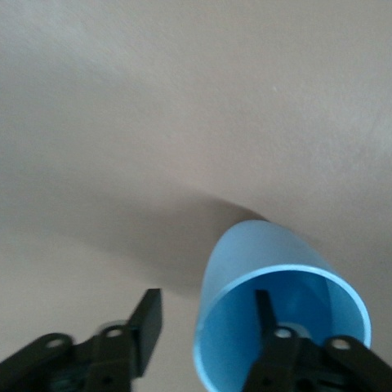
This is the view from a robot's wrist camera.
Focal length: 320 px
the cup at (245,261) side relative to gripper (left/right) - Right
